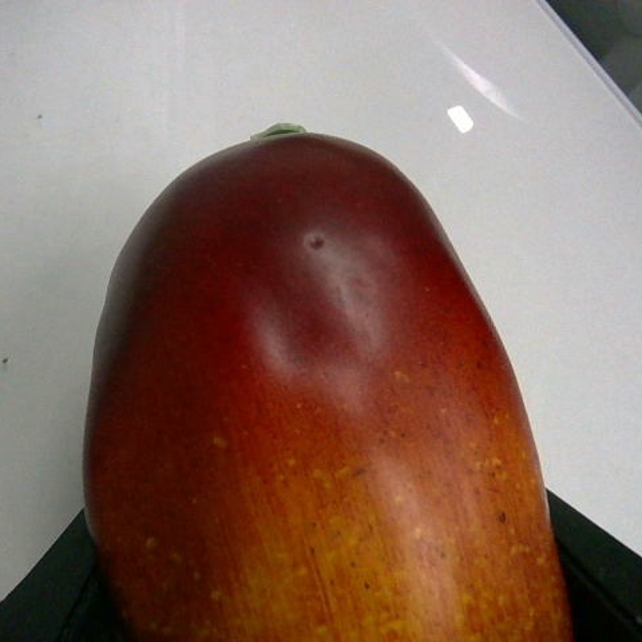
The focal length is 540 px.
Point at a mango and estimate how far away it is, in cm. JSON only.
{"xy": [317, 428], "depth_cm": 6.1}
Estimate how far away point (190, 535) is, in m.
0.061
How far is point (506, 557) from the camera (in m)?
0.062
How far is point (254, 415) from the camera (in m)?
0.061
